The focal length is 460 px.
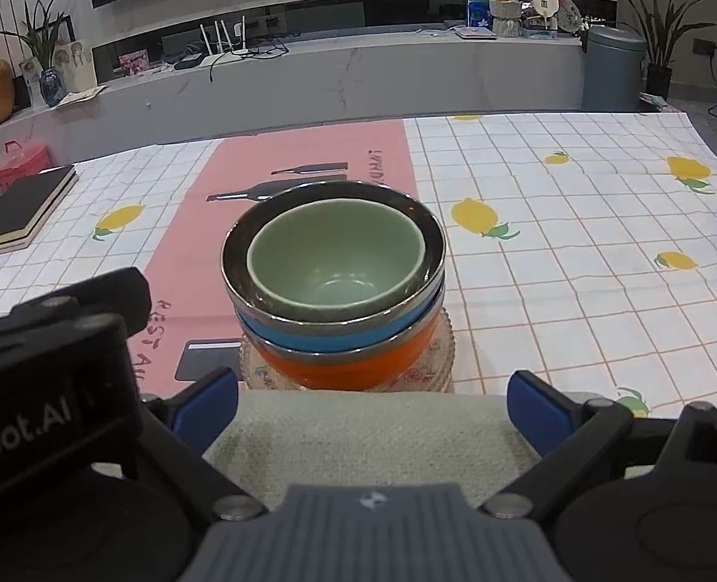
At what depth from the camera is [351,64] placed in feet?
5.210

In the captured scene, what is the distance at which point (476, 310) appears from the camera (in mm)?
358

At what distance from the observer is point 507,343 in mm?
329

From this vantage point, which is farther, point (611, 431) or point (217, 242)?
point (217, 242)

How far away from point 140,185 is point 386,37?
140.1 centimetres

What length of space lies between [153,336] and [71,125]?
1.888 metres

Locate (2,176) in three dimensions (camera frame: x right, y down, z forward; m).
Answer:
(-1.660, -0.498, 1.625)

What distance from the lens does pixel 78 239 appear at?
19.94 inches

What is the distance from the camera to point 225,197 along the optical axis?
0.532m

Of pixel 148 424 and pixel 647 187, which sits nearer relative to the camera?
pixel 148 424

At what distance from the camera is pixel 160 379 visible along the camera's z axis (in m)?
0.331

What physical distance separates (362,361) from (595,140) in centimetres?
54.4

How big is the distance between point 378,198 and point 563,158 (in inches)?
15.07

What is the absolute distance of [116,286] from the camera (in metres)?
0.110

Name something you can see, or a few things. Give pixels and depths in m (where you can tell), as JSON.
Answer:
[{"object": "patterned plate", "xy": [444, 364]}, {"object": "green bowl", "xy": [336, 257], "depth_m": 0.275}, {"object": "orange bowl", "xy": [345, 371], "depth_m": 0.235}, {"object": "steel-rimmed bowl", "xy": [425, 244], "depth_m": 0.245}, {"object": "checked tablecloth", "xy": [598, 232], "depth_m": 0.417}, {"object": "blue bowl", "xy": [333, 340], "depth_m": 0.220}]

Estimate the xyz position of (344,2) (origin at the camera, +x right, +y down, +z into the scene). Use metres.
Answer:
(-0.066, -1.190, 1.648)

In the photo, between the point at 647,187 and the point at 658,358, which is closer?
the point at 658,358

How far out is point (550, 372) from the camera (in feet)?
0.996
